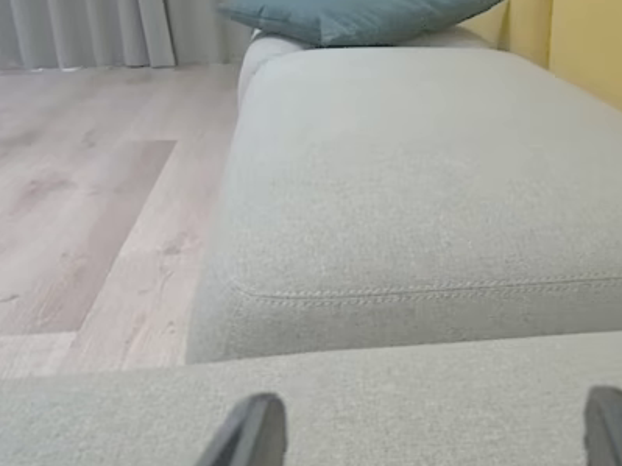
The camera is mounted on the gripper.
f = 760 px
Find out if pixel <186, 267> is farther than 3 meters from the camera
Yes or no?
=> no
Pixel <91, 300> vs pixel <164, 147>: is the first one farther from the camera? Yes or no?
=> no
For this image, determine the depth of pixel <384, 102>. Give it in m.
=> Pixel <384, 102> sits about 1.02 meters away.
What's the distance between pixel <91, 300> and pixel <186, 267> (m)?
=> Around 0.19 meters.
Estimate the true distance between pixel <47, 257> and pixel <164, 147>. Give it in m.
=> I'd say 0.83 meters.
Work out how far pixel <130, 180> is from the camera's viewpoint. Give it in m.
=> Its depth is about 2.02 meters.
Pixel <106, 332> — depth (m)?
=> About 1.26 meters from the camera.
